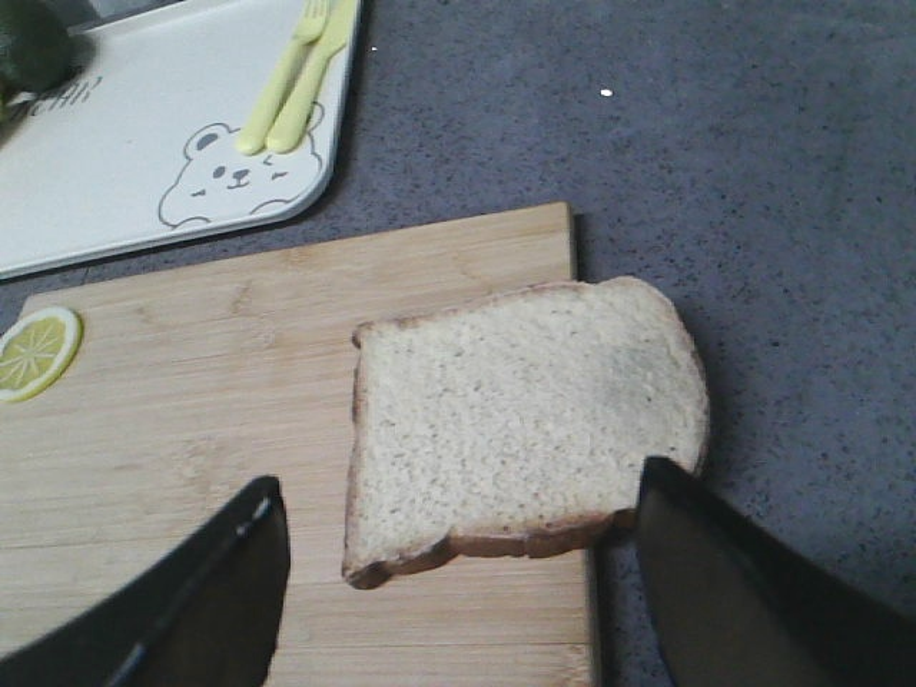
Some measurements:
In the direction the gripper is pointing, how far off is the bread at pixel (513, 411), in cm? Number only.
14

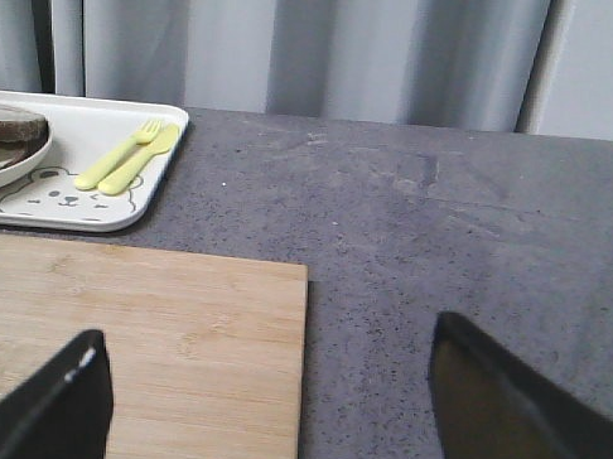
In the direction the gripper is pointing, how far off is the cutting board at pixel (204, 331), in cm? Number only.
23

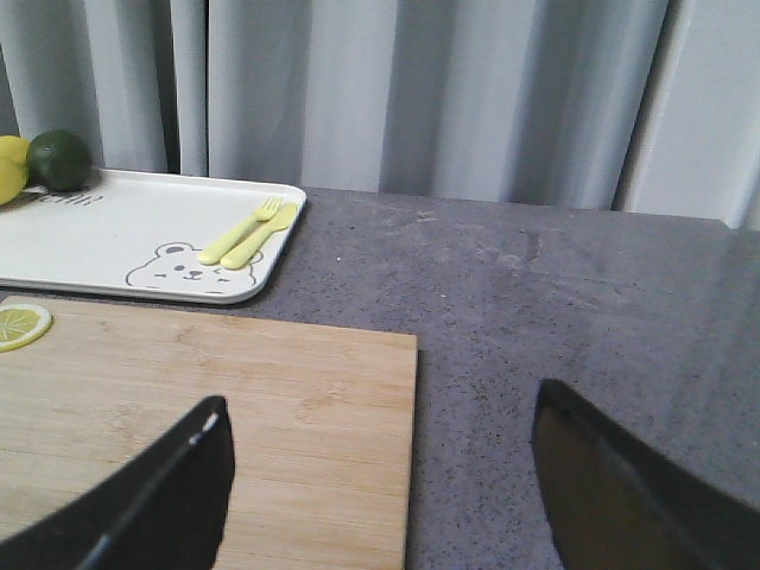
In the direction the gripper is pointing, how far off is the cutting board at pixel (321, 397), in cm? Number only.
23

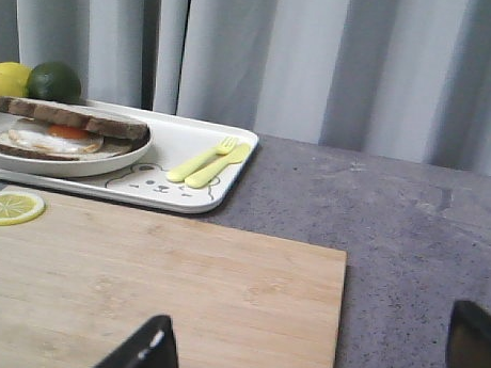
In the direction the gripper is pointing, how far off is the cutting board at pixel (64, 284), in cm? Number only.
24

